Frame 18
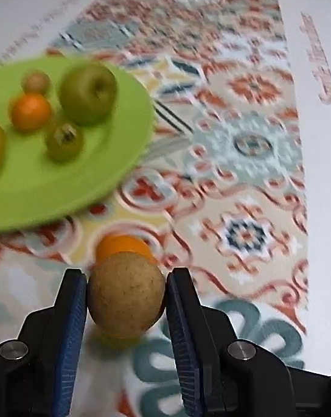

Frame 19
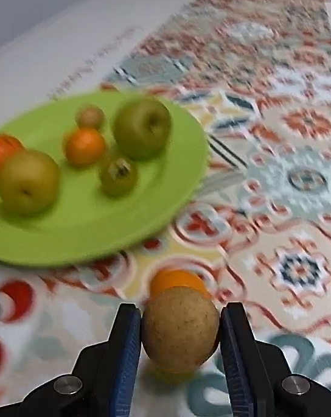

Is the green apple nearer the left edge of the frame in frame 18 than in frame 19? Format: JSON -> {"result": "yes"}
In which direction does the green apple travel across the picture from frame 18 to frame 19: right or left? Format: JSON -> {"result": "right"}
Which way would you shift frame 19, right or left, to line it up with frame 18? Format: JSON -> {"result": "left"}
